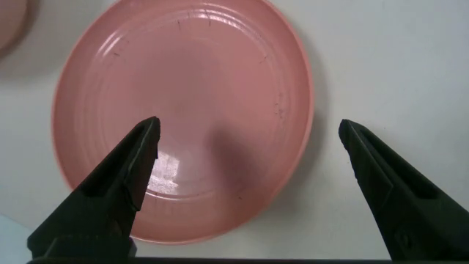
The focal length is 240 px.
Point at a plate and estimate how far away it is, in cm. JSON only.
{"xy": [183, 116], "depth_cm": 18.7}
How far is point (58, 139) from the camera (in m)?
0.17
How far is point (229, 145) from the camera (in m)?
0.18
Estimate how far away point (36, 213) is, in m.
0.19
